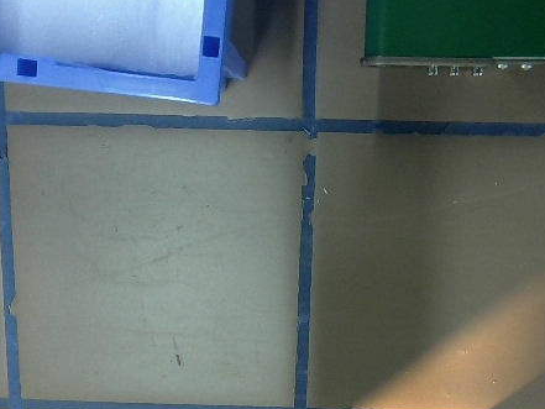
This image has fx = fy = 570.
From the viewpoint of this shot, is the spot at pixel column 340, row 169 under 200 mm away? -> No
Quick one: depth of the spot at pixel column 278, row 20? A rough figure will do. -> Approximately 434 mm
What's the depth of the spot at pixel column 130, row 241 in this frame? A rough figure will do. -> Approximately 461 mm
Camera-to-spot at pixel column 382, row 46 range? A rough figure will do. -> Approximately 365 mm
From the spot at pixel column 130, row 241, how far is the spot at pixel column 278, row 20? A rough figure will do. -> Approximately 207 mm
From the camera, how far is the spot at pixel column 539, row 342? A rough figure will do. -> Approximately 463 mm
